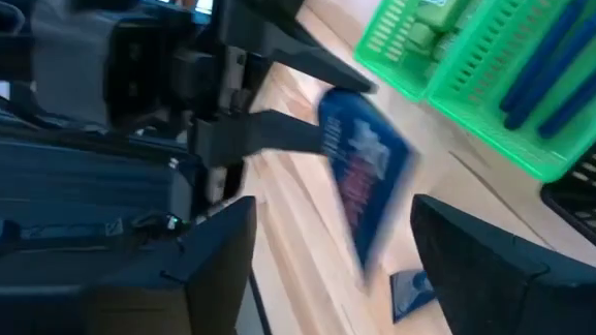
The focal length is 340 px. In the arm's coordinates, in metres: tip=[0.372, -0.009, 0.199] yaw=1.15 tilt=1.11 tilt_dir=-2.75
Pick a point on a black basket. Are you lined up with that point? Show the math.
Black basket: at (594, 199)
Spot straight below the gripper: (356, 215)
Error right in the picture ~ 0.014 m
Error up in the picture ~ 0.022 m
Picture right, in the arm's axes = (cos(yaw), sin(yaw)) = (cos(1.15), sin(1.15)) = (0.408, 0.913)
Picture up, in the arm's axes = (-sin(yaw), cos(yaw)) = (-0.913, 0.408)
Move = error right * picture right + error up * picture up = 0.014 * (0.408, 0.913) + 0.022 * (-0.913, 0.408) = (-0.014, 0.022) m
Goal = tip + move = (0.372, -0.009) + (-0.014, 0.022) = (0.358, 0.013) m
Distance to move = sqrt((-0.014)**2 + 0.022**2) = 0.026 m
Lined up (within 0.02 m)? 0.026 >= 0.02, so no
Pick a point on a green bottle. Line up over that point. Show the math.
Green bottle: at (442, 3)
Spot straight below the gripper: (356, 215)
Error right in the picture ~ -0.044 m, after correcting for the viewing angle (in raw pixels, the point is right of the landing spot)
Error up in the picture ~ 0.195 m
Picture right, in the arm's axes = (cos(yaw), sin(yaw)) = (cos(1.15), sin(1.15)) = (0.408, 0.913)
Picture up, in the arm's axes = (-sin(yaw), cos(yaw)) = (-0.913, 0.408)
Move = error right * picture right + error up * picture up = -0.044 * (0.408, 0.913) + 0.195 * (-0.913, 0.408) = (-0.196, 0.039) m
Goal = tip + move = (0.372, -0.009) + (-0.196, 0.039) = (0.176, 0.030) m
Distance to move = sqrt((-0.196)**2 + 0.039**2) = 0.200 m
Lined up already (within 0.02 m)? 0.200 >= 0.02, so no
